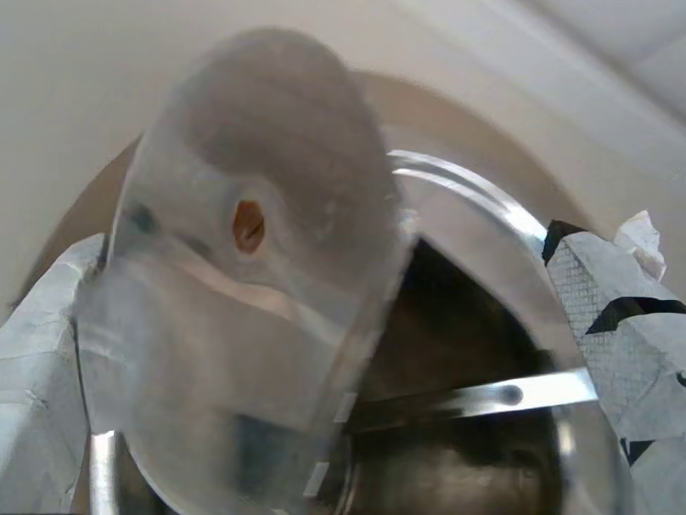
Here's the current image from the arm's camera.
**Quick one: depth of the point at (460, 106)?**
0.263 m

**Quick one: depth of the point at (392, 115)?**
0.235 m

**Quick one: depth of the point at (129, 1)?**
0.185 m

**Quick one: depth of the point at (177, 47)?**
0.191 m

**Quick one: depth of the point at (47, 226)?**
0.152 m

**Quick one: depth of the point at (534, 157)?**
0.281 m

